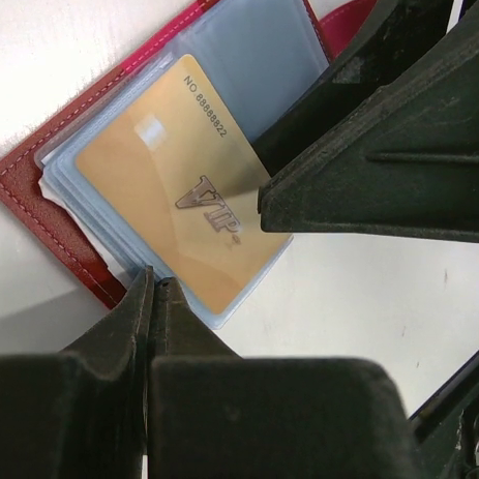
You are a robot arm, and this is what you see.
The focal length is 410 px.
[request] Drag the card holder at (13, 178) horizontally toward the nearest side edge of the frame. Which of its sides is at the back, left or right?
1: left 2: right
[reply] 2
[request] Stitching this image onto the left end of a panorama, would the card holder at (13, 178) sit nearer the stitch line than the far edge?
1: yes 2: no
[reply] 2
